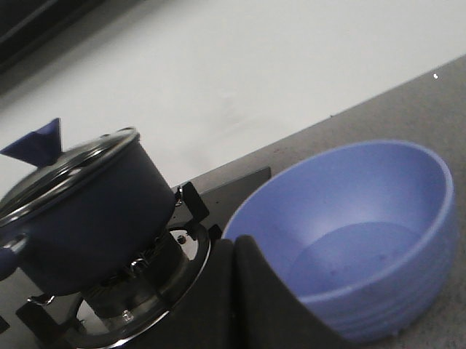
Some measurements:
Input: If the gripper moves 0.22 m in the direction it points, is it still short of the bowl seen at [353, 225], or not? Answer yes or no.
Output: no
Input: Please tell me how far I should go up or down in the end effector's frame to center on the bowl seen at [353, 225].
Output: 0.077 m down
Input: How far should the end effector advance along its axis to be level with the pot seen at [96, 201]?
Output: 0.173 m
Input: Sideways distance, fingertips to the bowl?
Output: 0.098 m right
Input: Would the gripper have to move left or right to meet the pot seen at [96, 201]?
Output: left
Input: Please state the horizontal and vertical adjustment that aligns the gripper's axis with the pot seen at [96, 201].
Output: 0.114 m left; 0.061 m down
